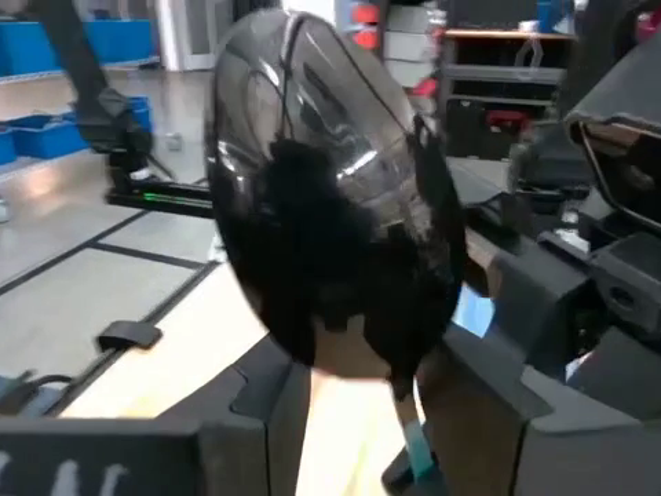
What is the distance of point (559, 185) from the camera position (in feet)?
1.626

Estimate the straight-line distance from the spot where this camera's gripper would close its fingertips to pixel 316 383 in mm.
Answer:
263

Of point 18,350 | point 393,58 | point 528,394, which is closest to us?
point 528,394

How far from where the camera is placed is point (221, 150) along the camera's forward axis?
6.4cm

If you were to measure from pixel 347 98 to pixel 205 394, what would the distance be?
4.8 centimetres

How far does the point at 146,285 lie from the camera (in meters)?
1.887

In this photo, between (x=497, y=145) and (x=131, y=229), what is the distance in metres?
2.655

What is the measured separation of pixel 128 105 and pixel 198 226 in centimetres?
186.0

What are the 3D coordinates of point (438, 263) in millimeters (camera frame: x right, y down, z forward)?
(17, 3, 72)

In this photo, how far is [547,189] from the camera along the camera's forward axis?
507mm

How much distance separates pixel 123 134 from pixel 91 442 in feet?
2.209

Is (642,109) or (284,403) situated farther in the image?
(642,109)

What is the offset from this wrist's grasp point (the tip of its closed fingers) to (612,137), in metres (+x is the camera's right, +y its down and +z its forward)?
(0.063, -0.047, 0.002)

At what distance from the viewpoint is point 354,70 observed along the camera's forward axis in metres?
0.069

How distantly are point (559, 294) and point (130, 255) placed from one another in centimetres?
226.0

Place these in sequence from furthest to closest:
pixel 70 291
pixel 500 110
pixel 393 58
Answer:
pixel 500 110 → pixel 393 58 → pixel 70 291

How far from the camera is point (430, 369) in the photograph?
89 millimetres

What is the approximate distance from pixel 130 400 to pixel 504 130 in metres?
3.480

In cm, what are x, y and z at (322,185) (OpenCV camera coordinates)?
(-0.1, -0.9, 6.5)

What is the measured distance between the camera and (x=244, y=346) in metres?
0.394

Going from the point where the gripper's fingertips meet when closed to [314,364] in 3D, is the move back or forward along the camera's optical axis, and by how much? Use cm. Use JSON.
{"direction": "back", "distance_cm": 3.5}

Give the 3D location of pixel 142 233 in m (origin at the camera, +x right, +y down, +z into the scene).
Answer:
(-1.018, -0.078, 2.355)

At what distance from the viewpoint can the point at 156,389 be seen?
1.143 ft

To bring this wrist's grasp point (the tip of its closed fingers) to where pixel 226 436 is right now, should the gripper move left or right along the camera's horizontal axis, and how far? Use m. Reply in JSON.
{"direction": "left", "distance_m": 0.017}

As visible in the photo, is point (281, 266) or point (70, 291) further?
point (70, 291)

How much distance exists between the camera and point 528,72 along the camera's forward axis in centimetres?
315.3
